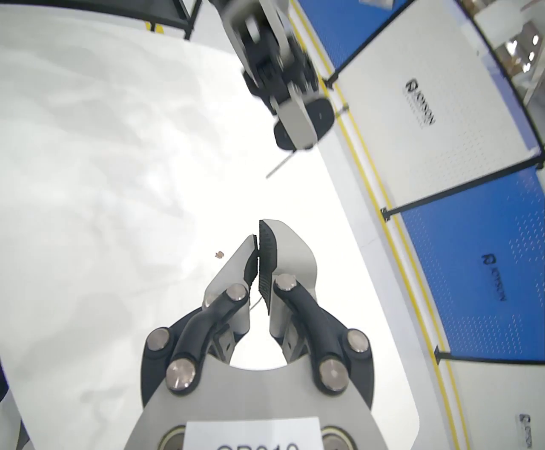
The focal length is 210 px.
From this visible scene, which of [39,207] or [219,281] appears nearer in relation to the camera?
[219,281]

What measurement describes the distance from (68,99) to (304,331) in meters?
0.381

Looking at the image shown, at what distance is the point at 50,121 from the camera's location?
0.235m

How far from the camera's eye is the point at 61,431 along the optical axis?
167 millimetres

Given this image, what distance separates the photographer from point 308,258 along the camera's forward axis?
0.098m

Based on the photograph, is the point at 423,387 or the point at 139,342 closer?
the point at 139,342

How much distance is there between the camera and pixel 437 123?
1.281 m

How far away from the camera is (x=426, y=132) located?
135.9 centimetres

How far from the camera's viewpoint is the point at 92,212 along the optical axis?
0.772 feet

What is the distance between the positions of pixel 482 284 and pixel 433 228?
54.6 centimetres

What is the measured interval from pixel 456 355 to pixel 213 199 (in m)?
2.520

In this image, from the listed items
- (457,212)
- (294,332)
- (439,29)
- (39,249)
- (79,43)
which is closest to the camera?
(294,332)

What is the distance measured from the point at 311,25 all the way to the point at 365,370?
8.316 feet

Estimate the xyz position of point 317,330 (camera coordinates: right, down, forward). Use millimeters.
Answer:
(18, 34, 67)

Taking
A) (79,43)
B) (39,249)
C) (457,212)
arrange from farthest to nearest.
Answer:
(457,212)
(79,43)
(39,249)

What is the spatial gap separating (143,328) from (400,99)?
6.380 ft

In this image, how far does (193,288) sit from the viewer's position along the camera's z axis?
268mm

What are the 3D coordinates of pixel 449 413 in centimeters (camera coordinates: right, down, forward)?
(176.0, 172.6, 173.6)

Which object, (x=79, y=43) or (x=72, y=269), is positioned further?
(x=79, y=43)

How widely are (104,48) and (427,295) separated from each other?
2.510 m

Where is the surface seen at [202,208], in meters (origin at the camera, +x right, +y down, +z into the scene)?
(-0.089, -0.026, 0.307)

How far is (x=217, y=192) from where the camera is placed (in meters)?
0.328

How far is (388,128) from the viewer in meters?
1.564
